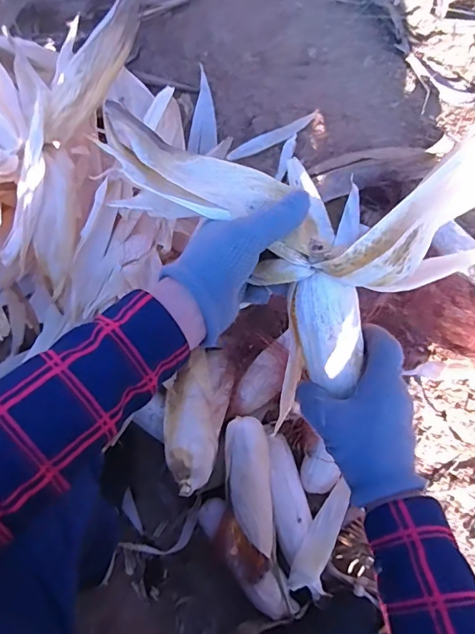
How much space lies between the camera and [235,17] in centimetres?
74.7

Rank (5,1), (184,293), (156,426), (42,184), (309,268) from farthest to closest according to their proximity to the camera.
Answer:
(5,1) > (156,426) > (42,184) > (309,268) > (184,293)

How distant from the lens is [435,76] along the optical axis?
754 mm

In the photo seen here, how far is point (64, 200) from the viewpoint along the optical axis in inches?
21.87

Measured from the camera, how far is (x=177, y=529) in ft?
2.224

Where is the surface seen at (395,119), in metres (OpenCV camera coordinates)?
(0.245, -0.305, 0.712)

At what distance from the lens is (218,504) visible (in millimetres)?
644

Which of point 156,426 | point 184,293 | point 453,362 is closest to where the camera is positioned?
point 184,293

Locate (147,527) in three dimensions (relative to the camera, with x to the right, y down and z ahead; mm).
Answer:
(-134, 313, 685)

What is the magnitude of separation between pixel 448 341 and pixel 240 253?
413 millimetres

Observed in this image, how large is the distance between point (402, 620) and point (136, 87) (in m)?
0.655

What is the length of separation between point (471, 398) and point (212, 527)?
1.280 feet

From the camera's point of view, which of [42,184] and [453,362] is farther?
[453,362]

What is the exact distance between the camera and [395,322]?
623mm

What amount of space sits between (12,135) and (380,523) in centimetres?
54.2

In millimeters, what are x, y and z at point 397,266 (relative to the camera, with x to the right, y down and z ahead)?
(110, -35, 317)

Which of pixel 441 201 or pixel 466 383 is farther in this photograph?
pixel 466 383

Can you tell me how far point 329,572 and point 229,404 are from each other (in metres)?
0.261

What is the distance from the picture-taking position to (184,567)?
67.0 centimetres

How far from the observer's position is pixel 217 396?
0.652 m

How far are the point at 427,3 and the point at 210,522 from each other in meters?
0.901

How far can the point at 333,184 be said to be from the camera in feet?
2.161
